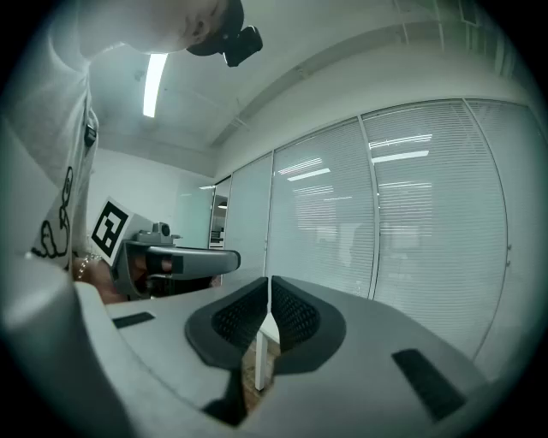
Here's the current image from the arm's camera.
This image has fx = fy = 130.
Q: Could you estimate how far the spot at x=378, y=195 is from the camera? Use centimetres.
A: Around 79.4 cm.
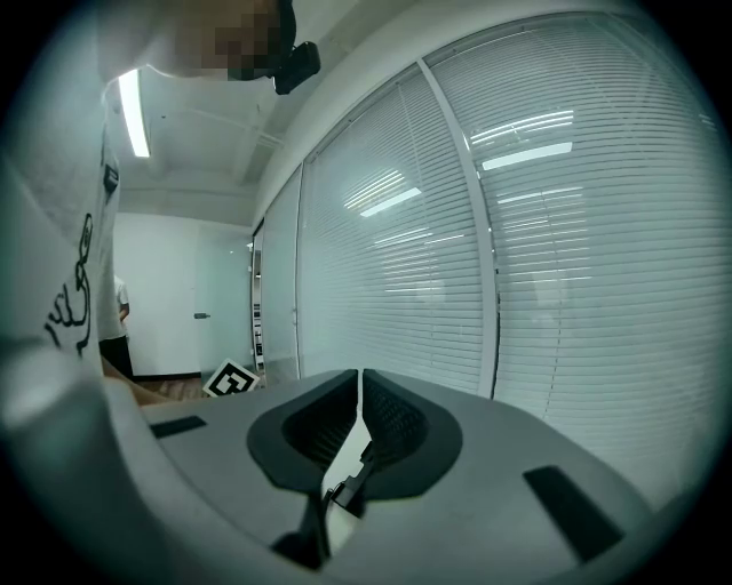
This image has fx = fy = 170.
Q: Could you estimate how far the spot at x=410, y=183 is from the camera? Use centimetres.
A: Around 54.7 cm.
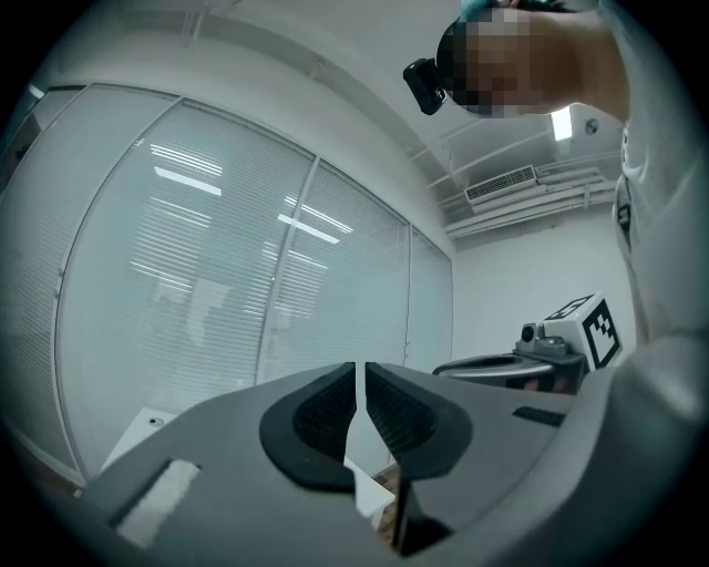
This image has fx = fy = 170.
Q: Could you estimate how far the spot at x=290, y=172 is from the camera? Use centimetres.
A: Around 88.6 cm.
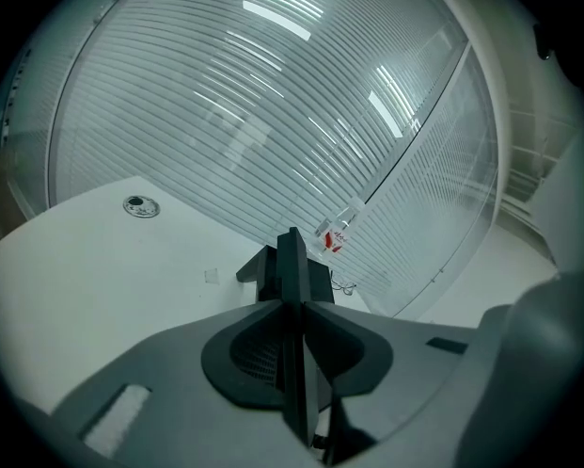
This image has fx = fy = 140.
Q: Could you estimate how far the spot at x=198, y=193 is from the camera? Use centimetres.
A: Around 30.3 cm.
